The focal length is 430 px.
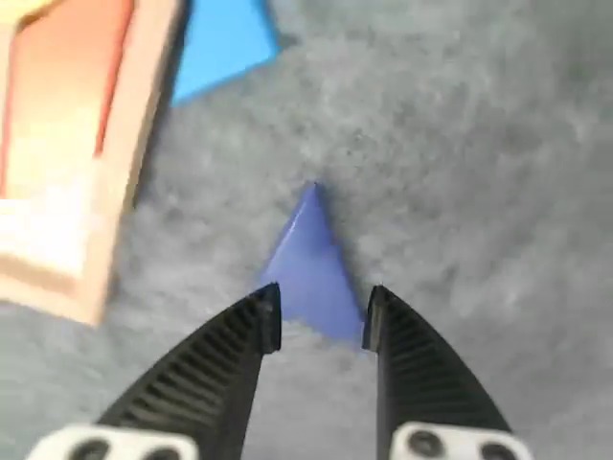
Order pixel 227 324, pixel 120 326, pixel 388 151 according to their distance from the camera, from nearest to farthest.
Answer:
pixel 227 324
pixel 388 151
pixel 120 326

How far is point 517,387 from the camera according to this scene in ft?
0.549

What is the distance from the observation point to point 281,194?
14.0 centimetres

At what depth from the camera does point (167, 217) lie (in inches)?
5.69

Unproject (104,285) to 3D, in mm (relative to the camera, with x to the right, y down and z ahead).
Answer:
(-66, 20, 147)

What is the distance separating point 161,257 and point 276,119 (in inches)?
2.47

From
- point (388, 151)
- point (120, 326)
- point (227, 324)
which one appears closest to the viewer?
point (227, 324)

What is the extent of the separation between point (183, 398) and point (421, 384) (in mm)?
47

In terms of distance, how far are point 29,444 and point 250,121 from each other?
0.577 feet

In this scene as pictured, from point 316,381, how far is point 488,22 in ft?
0.443

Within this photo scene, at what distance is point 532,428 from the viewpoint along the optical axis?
17.5cm

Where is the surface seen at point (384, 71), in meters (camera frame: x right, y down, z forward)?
(0.024, -0.043, 0.123)

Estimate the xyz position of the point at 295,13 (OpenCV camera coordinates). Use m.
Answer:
(-0.002, -0.057, 0.118)

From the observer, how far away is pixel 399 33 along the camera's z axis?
11.9cm

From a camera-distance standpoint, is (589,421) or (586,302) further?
(589,421)

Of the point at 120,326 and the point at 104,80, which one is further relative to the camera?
the point at 120,326

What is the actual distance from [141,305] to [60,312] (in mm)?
26

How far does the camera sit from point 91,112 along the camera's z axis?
12.0 centimetres

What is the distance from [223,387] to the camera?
8.7cm

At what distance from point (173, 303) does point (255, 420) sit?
6.3 cm

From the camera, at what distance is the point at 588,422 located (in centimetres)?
17.2

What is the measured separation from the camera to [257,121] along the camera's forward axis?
130 mm

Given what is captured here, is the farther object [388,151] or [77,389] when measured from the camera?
[77,389]
